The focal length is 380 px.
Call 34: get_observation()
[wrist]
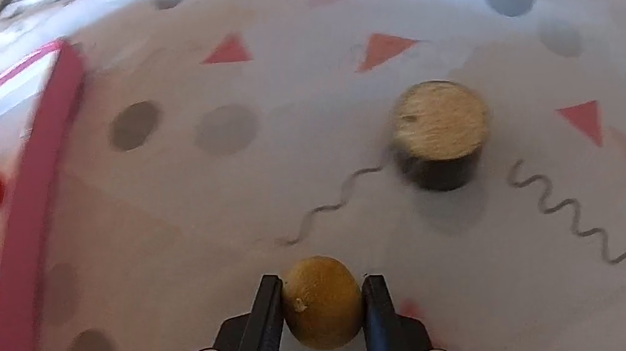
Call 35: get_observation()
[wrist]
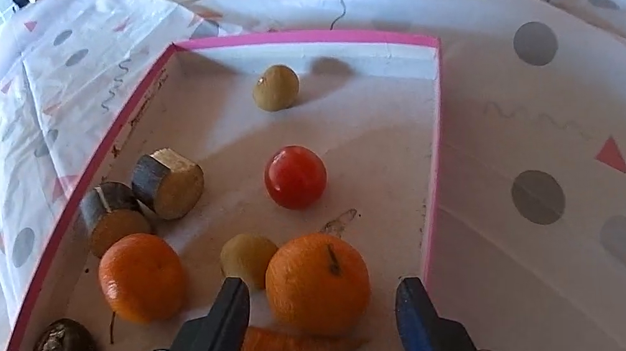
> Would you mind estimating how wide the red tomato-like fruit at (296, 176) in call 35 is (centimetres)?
2.9 cm
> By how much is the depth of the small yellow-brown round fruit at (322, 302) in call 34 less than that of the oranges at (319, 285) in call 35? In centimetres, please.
3.0 cm
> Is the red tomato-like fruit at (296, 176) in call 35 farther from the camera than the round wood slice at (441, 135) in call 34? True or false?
true
